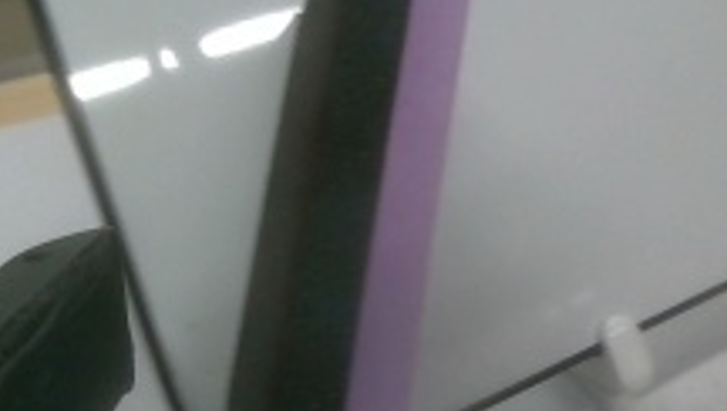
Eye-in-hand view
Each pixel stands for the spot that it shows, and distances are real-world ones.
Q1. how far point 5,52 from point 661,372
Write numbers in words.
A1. one hundred forty-six centimetres

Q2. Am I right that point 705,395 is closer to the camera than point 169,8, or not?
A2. nope

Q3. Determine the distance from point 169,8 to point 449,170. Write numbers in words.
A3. eight centimetres

